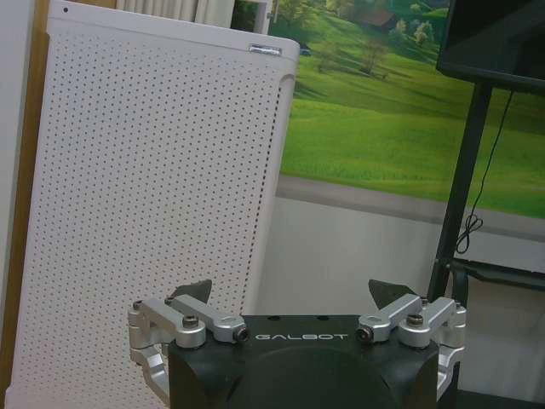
[INFO] proximity winner the point at (240, 188) vs the point at (412, 198): The point at (240, 188)
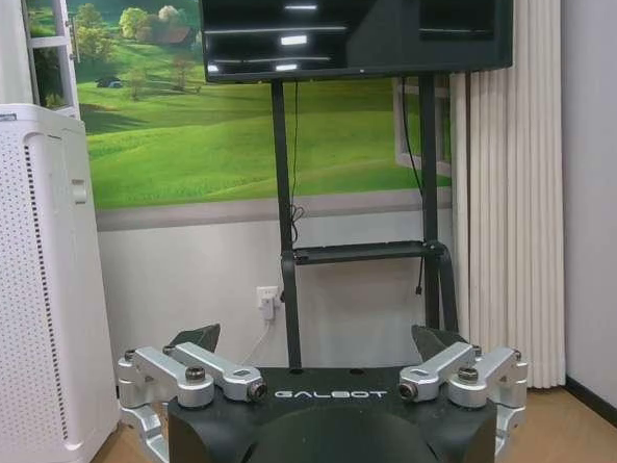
[INFO] proximity winner the point at (559, 430) vs the point at (129, 209): The point at (559, 430)
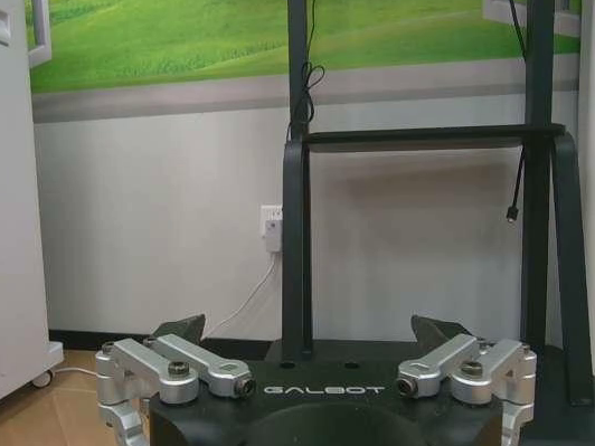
[INFO] proximity winner the point at (555, 161) vs the point at (523, 82): The point at (555, 161)
